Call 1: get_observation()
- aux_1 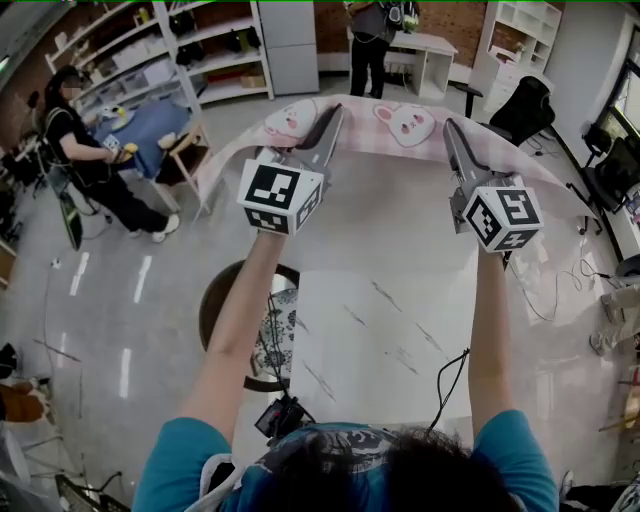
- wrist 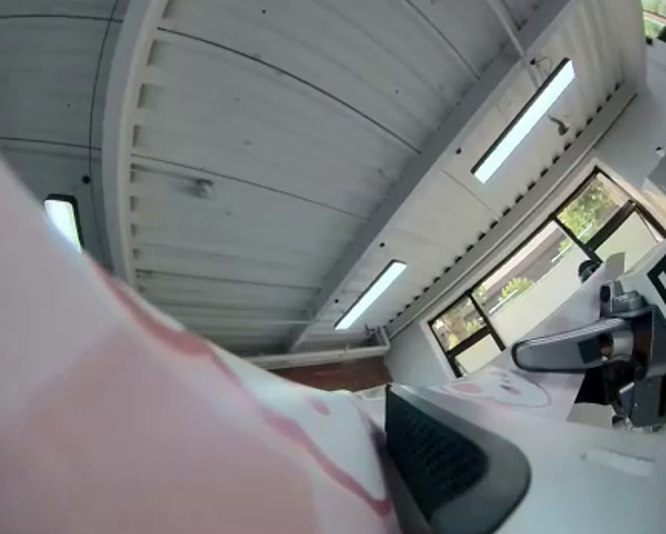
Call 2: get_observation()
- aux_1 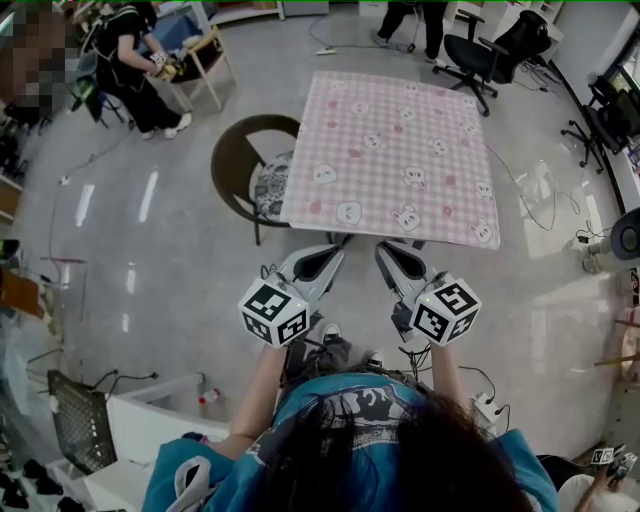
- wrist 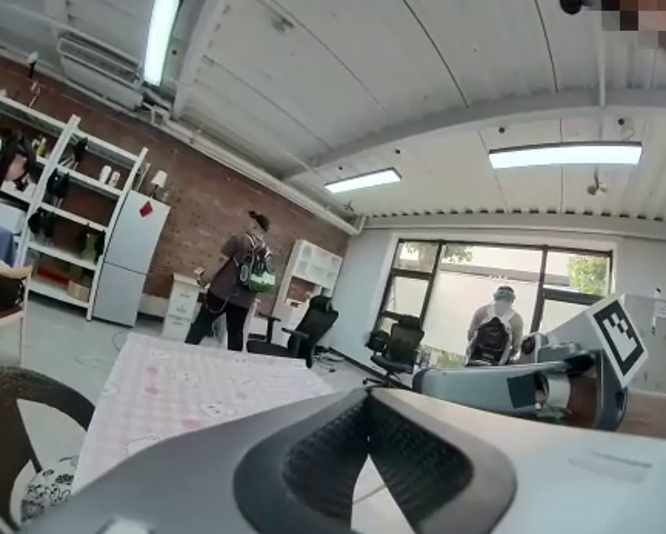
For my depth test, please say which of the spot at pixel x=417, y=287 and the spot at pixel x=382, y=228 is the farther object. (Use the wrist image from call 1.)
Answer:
the spot at pixel x=417, y=287
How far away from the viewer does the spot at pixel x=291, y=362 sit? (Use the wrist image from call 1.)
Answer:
about 304 centimeters
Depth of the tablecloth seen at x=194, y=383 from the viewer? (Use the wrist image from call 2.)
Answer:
about 57 centimeters
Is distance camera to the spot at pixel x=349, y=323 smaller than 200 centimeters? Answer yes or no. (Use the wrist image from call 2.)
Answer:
no
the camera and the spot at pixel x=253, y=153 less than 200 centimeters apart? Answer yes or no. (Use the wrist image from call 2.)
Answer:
no
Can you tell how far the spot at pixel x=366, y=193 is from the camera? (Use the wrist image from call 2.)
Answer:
about 364 centimeters
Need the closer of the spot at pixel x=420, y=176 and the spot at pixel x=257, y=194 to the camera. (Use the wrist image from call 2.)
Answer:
the spot at pixel x=420, y=176
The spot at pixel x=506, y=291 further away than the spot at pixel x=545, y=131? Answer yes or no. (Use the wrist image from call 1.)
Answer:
yes
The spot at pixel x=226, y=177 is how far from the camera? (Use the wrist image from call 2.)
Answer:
about 333 centimeters
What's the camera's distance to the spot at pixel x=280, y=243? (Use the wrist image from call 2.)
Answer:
about 403 centimeters
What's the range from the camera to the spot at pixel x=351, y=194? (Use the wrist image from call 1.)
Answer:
about 178 centimeters
